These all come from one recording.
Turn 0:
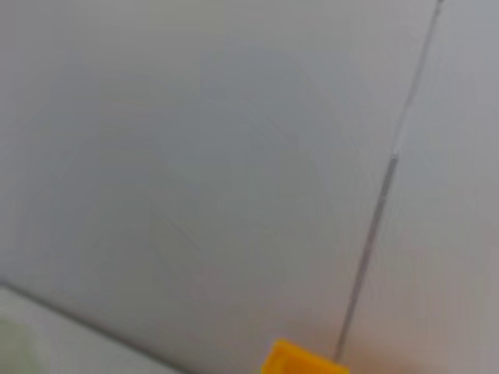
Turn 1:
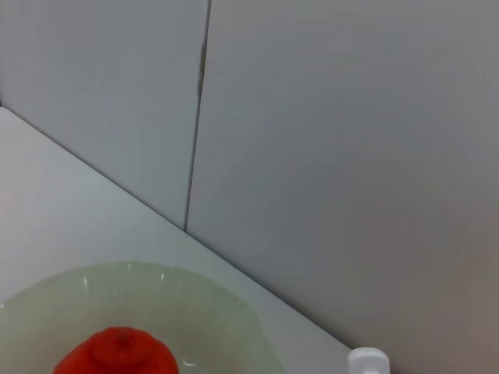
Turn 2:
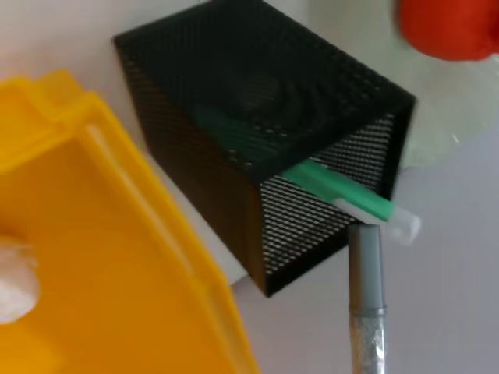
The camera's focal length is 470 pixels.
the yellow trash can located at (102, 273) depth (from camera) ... 288 mm.
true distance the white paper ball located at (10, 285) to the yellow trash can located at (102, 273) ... 82 mm.
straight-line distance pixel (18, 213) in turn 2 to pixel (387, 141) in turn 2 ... 174 mm.
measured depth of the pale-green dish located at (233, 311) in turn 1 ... 378 mm.
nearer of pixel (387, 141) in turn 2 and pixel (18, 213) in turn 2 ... Pixel (387, 141) in turn 2.
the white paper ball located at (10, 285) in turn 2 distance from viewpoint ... 208 mm.
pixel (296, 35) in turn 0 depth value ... 322 mm.
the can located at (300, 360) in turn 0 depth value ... 327 mm.
